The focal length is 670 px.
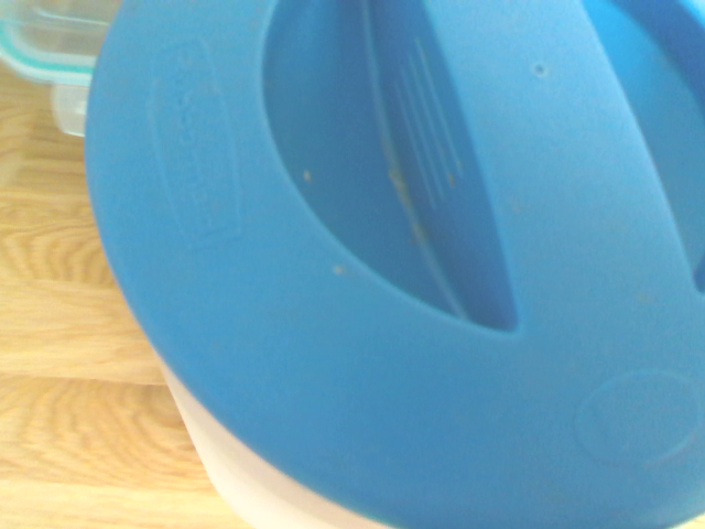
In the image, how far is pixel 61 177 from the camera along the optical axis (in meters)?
0.377

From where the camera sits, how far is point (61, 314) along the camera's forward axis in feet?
1.156

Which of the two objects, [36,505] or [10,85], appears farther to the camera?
[10,85]

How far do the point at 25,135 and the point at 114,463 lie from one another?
19.0cm

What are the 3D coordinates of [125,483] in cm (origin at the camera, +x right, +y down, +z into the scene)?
(-11.2, 11.0, 33.1)

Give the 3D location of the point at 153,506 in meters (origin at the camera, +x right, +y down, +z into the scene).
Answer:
(-0.098, 0.121, 0.330)

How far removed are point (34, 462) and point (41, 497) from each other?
0.056ft

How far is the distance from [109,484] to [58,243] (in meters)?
0.130

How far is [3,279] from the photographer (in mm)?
354

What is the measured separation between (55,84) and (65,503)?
20.4 centimetres

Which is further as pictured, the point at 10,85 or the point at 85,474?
the point at 10,85

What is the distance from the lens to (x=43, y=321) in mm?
350

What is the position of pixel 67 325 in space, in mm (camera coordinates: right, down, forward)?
(-149, 35, 351)

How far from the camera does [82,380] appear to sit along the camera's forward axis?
34.4 cm

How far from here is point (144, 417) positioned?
1.124 feet

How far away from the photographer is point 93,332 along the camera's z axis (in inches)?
13.86

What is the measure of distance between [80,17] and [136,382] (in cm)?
19.1

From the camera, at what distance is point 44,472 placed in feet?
1.072

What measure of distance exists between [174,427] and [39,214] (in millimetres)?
139

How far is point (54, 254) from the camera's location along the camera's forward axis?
1.188ft
